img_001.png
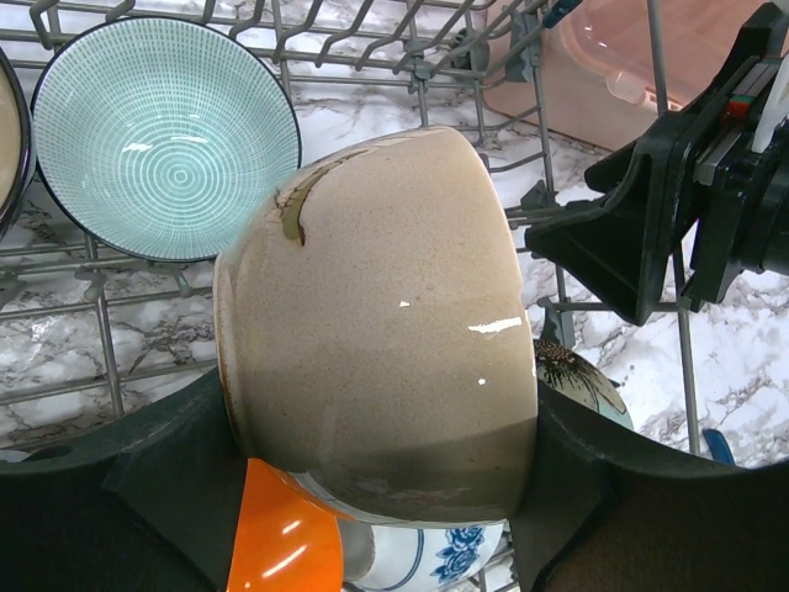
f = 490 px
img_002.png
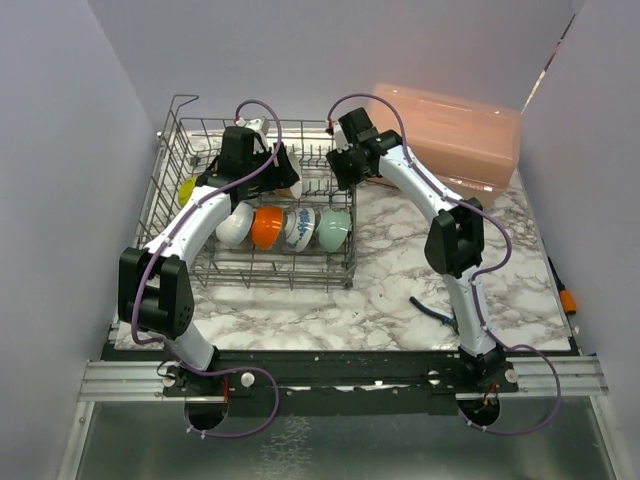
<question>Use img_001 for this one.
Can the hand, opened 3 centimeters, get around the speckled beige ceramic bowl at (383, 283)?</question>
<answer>No.</answer>
